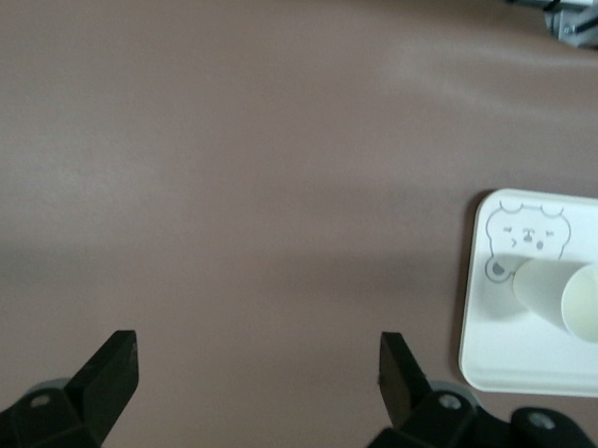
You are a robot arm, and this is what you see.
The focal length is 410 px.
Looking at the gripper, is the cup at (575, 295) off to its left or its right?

right

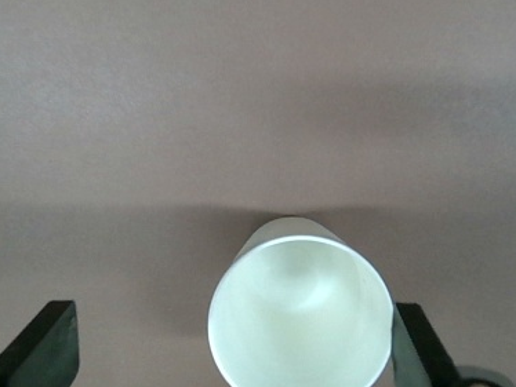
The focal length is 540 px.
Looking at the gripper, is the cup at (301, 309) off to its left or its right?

right

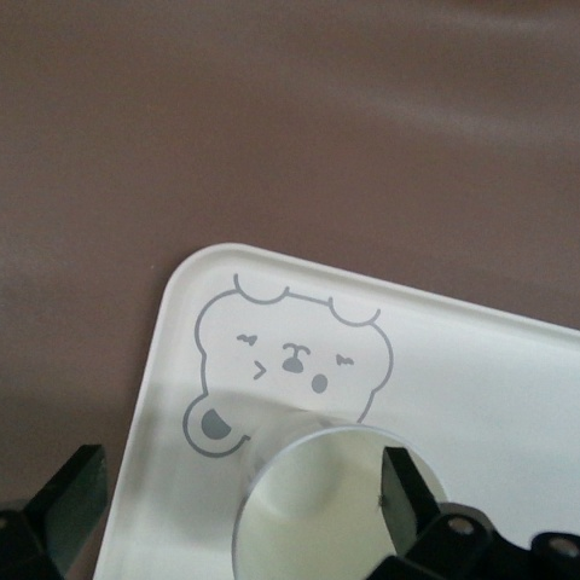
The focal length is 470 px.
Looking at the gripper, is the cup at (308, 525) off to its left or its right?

right

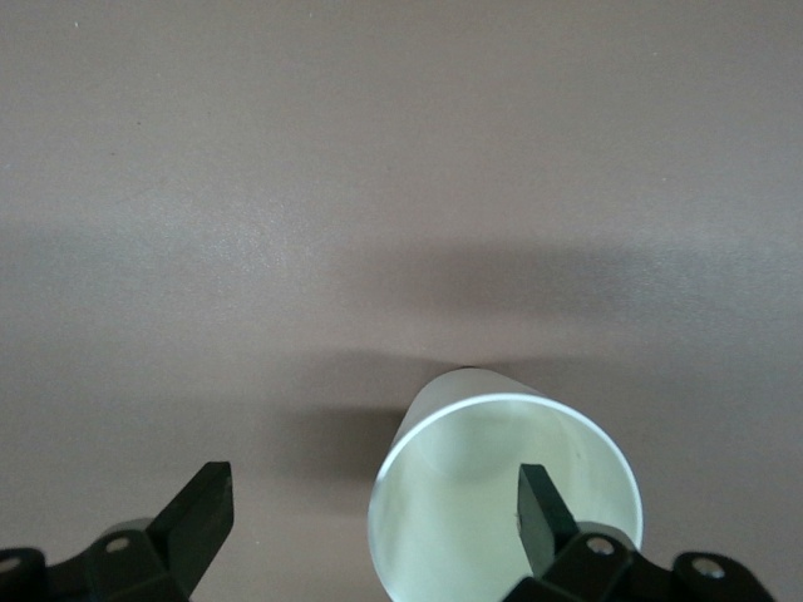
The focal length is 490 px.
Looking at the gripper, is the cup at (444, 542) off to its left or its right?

right

